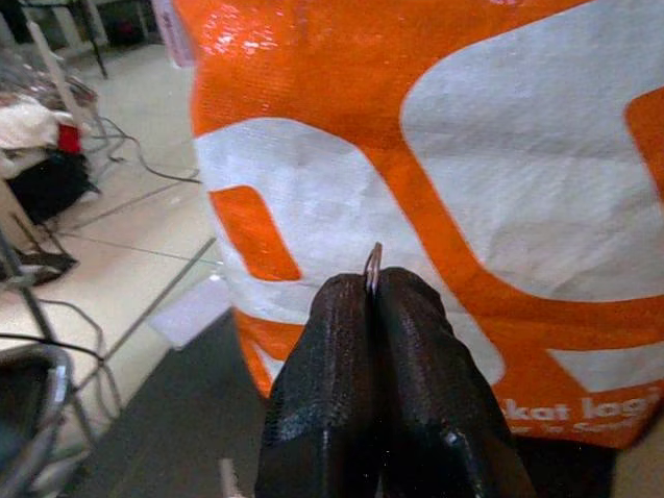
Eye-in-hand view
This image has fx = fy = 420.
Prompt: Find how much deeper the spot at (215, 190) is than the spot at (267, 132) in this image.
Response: Approximately 1.2 inches.

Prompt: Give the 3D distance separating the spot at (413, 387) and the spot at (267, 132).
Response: I'd say 5.6 inches.

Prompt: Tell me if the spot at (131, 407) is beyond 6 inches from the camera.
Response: yes

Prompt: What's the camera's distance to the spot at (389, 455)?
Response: Somewhere near 2.5 inches.

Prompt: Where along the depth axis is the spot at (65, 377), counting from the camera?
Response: The depth is 22.3 inches.

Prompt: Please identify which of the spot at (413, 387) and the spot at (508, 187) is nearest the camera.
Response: It's the spot at (413, 387).

